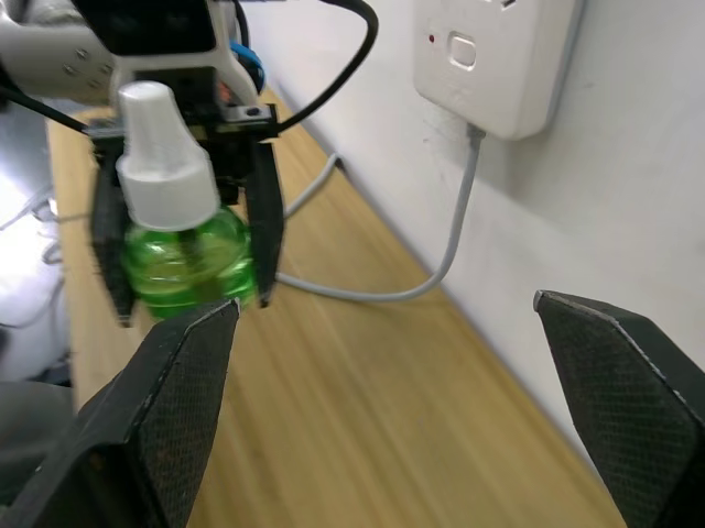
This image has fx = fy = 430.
Please report the distance between the lens and the spot at 263,257. (Unit: centimetres) -> 16.6
Please report the distance between the lens and the spot at 405,453. (Unit: centimetres) -> 32.2
Please report the distance between the lens and the spot at 332,169. (Unit: centimetres) -> 51.1
Please report the distance between the lens and the spot at 384,210. (Unit: centimetres) -> 43.0
Please report the distance between the lens and the spot at 567,128. (Unit: centimetres) -> 21.7
Please report the distance between the lens and the spot at 557,315. (Unit: centimetres) -> 9.5
How far is the spot at 494,128 away from the spot at 567,128? (Unit: centimetres) -> 3.8
What's the distance between the spot at 263,257 and the spot at 332,169? (Unit: centimetres) -> 36.2
